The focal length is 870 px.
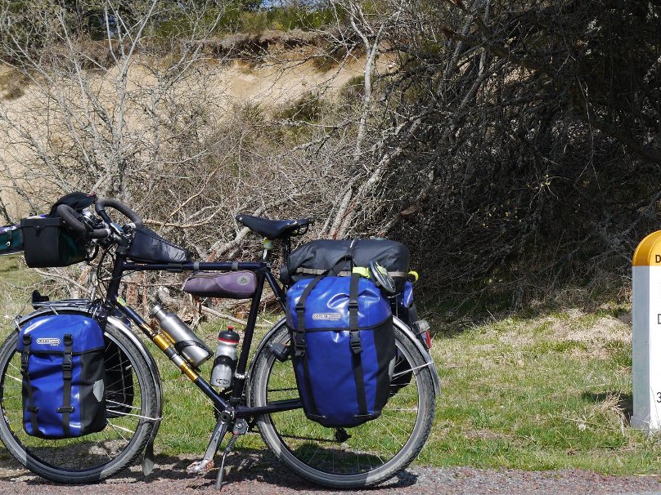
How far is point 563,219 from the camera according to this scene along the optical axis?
1037 cm

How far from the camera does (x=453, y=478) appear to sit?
444 centimetres

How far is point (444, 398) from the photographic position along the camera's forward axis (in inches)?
246

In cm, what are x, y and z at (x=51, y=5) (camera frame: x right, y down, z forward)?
(-383, -334, 1207)

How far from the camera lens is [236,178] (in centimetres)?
1121

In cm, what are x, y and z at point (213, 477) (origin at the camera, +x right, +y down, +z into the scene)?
(-60, 118, 452)

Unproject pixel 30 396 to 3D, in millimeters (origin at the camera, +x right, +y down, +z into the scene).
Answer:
(-1494, 744, 4435)

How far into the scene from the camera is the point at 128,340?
14.8ft

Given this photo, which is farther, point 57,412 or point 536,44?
point 536,44

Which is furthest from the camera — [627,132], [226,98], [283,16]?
[283,16]

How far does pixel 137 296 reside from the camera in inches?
391

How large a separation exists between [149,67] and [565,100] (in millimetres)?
6062

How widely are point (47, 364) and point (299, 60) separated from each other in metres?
9.60

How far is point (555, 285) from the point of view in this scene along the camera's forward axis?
940 centimetres

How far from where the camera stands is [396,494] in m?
4.19

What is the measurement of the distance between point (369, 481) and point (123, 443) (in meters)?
1.67

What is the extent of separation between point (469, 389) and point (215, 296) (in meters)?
2.75

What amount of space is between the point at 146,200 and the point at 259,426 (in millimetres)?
6963

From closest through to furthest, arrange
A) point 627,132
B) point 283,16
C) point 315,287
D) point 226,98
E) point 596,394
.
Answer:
point 315,287 → point 596,394 → point 627,132 → point 226,98 → point 283,16

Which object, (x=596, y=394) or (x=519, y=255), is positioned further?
(x=519, y=255)

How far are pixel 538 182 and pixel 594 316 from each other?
2326 mm

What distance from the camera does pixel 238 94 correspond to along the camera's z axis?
1747 cm

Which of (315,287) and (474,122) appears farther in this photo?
(474,122)
